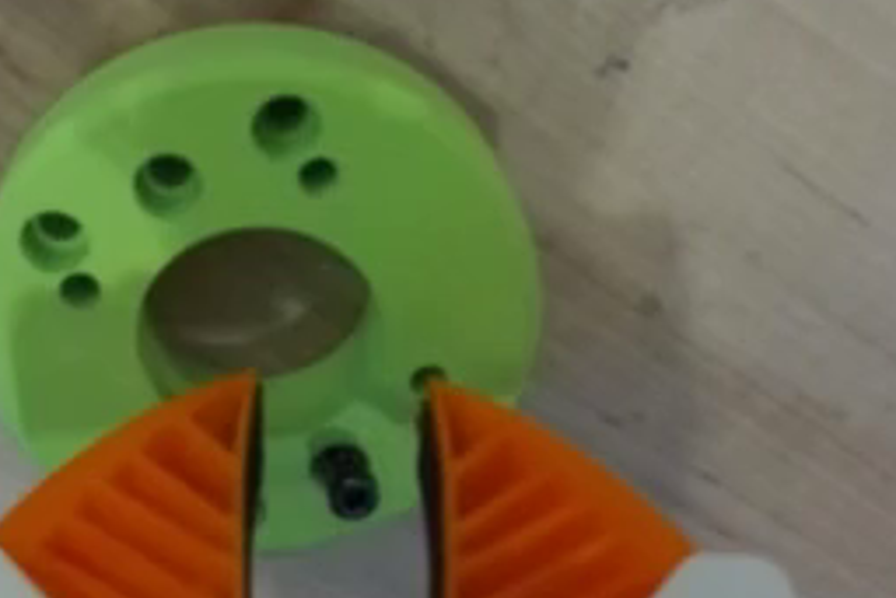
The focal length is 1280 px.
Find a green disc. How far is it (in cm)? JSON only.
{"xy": [229, 204], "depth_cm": 18.4}
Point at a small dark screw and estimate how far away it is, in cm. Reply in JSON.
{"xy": [348, 480], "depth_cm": 22.1}
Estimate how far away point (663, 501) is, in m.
0.245
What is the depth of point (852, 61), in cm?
20.0
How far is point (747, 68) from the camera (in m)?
0.200
